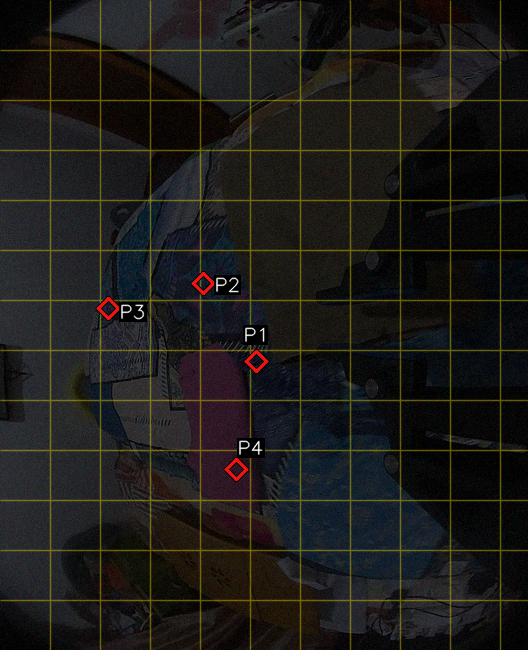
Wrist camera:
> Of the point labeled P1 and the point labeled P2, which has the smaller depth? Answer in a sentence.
Comparing how far the point labeled P1 and the point labeled P2 are from the camera, the nearer is the point labeled P1.
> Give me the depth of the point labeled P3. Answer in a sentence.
The distance between the camera and the point labeled P3 comes out to 64.0 centimetres.
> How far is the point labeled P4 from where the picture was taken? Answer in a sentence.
The camera sees the point labeled P4 at a depth of 30.8 centimetres.
